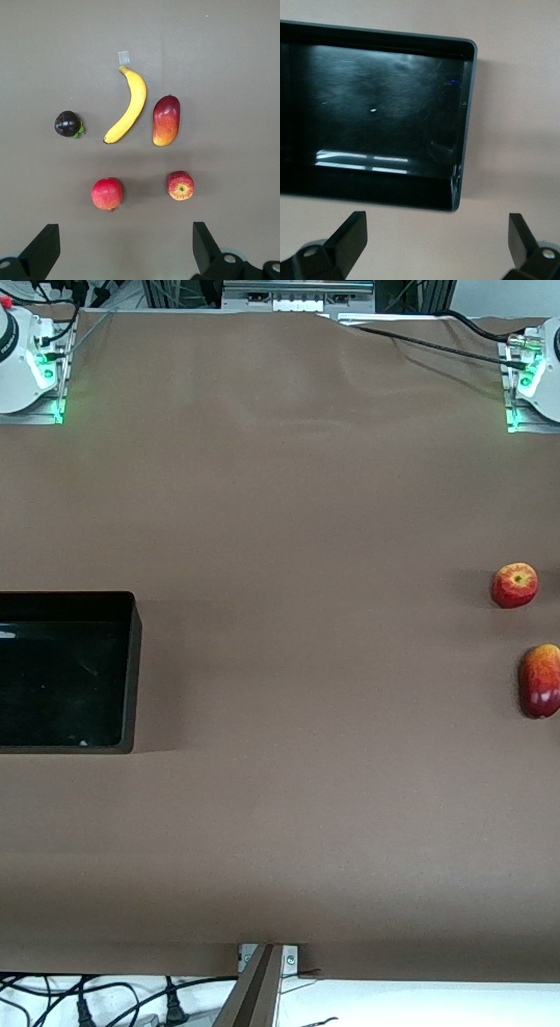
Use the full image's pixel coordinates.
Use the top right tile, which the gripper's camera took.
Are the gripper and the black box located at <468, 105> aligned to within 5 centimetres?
No.
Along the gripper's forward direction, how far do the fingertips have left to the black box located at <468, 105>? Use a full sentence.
In the pointing direction, the distance still to close between the jaws and the black box located at <468, 105> is 0.181 metres.
